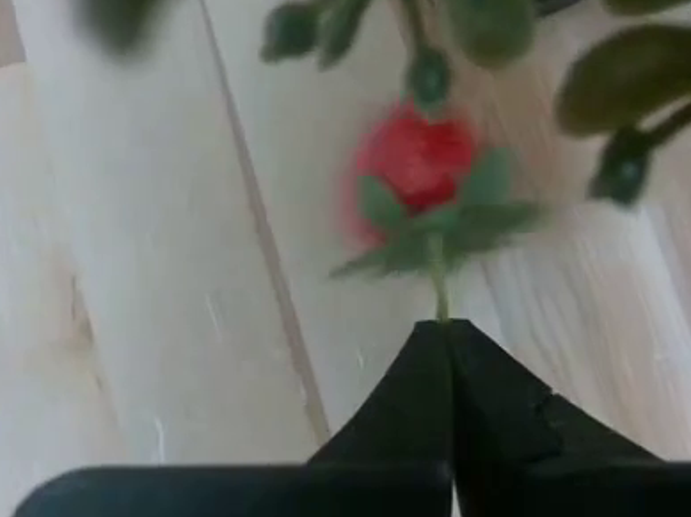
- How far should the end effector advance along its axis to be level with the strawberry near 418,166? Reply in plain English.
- Approx. 3.7 cm.
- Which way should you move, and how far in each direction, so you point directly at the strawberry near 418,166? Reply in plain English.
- About 0.3 cm left and 2.5 cm up.
